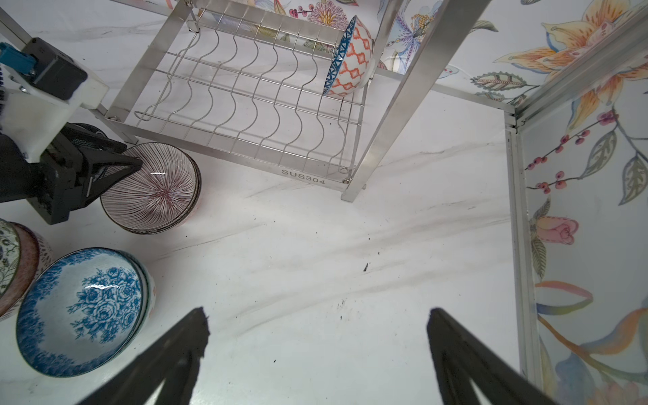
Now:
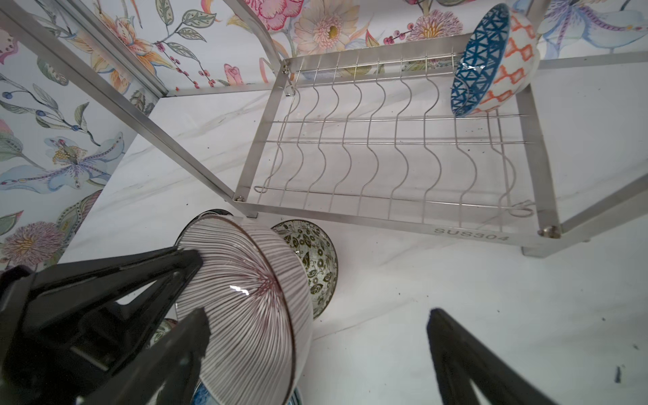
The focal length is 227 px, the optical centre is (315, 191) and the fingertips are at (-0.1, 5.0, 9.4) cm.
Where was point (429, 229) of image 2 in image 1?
[278, 170]
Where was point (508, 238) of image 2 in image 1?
[324, 182]
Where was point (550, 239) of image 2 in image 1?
[345, 184]
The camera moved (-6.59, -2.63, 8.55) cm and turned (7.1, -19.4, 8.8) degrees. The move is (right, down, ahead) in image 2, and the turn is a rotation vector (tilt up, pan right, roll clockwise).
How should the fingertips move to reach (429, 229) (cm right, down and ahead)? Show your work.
In image 1: (278, 170)
Lens distortion: small
With the camera's turn undone = (278, 170) rotated by (-7.1, 19.4, -8.8) degrees = (355, 198)
Shift in x = 355 - 429 = -74 px
Pixels from centre = 355 - 315 = 40 px
Depth = (focal length * move right - pixels from centre * move ahead) / shift = (227 * (-6.59) - 40 * 8.55) / (-74) = (-1495.93 - 342) / (-74) = -1837.93 / (-74) = 24.8 cm
Right of the camera: about 12.4 cm
Down from the camera: about 3.9 cm
From the fingertips = (right, down, depth) - fingertips = (12.4, 3.9, 24.8) - (-0.1, 5.0, 9.4) = (12.5, -1.1, 15.4) cm
If I closed now, would that point be between the fingertips? no
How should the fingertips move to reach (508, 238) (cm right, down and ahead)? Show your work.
In image 1: (324, 182)
Lens distortion: small
With the camera's turn undone = (324, 182) rotated by (-7.1, 19.4, -8.8) degrees = (406, 203)
Shift in x = 406 - 508 = -102 px
Pixels from centre = 406 - 315 = 91 px
Depth = (focal length * move right - pixels from centre * move ahead) / shift = (227 * (-6.59) - 91 * 8.55) / (-102) = (-1495.93 - 778.05) / (-102) = -2273.98 / (-102) = 22.3 cm
Right of the camera: about 19.0 cm
Down from the camera: about 4.4 cm
From the fingertips = (right, down, depth) - fingertips = (19.0, 4.4, 22.3) - (-0.1, 5.0, 9.4) = (19.1, -0.6, 12.9) cm
If I closed now, would that point be between the fingertips? no
